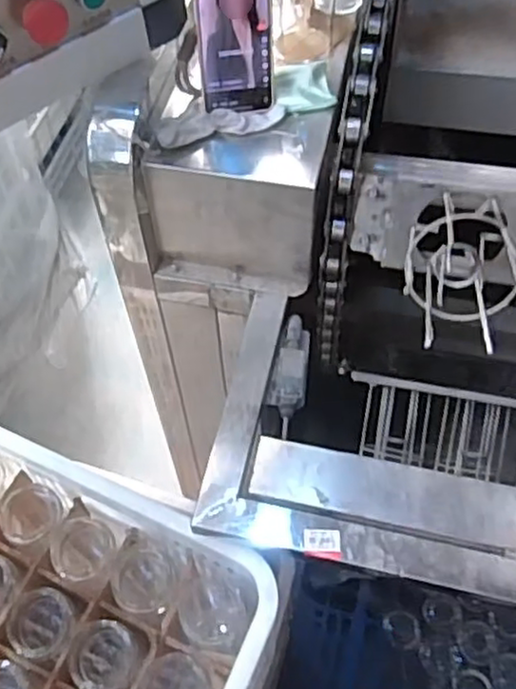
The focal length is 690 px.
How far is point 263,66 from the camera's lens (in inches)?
28.44

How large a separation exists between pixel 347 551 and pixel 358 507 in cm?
4.5

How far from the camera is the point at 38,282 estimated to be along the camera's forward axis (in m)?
1.974

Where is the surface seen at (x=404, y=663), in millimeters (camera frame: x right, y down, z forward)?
(276, 617, 1403)

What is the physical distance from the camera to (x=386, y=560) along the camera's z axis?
0.648 m

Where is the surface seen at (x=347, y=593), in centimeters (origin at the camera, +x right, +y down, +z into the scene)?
(17.1, 49.7, 143.3)

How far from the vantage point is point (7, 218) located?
1.897 metres

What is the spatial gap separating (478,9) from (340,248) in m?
0.544

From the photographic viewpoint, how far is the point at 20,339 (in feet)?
6.361

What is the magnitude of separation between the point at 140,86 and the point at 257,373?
33.8cm

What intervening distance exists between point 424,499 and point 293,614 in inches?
32.62

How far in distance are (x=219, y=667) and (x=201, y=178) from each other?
48.9 cm

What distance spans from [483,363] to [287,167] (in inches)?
36.63

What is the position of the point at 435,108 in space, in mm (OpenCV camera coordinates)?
(253, -345, 1013)

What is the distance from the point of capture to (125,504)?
745 mm

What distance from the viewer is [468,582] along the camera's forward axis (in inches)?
25.27

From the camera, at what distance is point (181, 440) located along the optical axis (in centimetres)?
116.5

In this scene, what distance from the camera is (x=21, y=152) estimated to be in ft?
6.239
